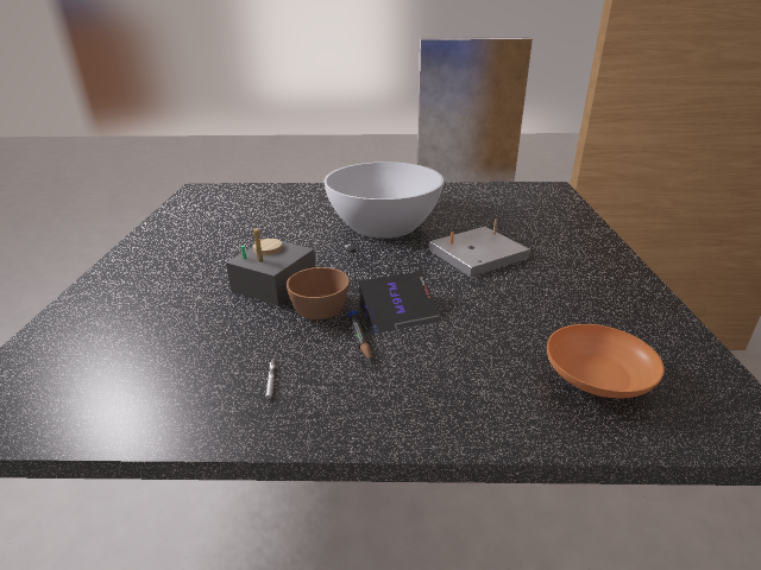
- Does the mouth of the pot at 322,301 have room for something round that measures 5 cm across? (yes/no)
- Yes
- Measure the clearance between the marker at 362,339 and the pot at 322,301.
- About 2 cm
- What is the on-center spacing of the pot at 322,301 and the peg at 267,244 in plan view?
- About 14 cm
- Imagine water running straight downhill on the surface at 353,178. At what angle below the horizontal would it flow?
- About 73°
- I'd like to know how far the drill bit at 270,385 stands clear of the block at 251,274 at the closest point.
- About 15 cm
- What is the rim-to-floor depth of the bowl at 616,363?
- About 3 cm
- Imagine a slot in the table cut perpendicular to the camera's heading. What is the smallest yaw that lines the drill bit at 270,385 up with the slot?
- About 84°
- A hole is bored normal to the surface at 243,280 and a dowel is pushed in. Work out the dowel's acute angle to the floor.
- About 0°
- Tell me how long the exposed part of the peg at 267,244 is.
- About 1 cm
